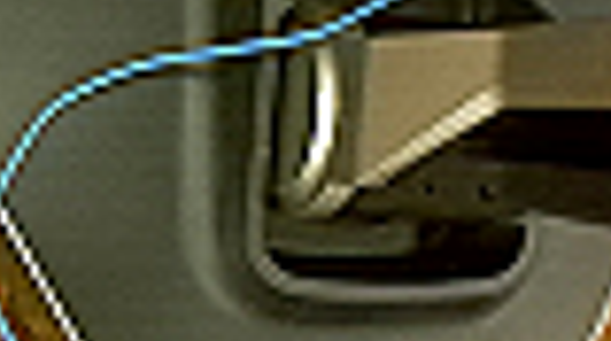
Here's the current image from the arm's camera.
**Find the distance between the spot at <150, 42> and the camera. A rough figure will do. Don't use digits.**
Forty centimetres

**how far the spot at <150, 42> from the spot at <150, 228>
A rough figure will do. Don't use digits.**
Eleven centimetres

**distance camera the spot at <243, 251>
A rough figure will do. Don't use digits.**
Forty-two centimetres

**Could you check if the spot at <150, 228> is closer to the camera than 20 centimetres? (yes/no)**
No

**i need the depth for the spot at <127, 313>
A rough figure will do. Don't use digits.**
Forty-one centimetres

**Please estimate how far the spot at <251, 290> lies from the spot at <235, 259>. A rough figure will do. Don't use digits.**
Two centimetres

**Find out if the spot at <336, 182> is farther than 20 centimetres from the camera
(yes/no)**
Yes

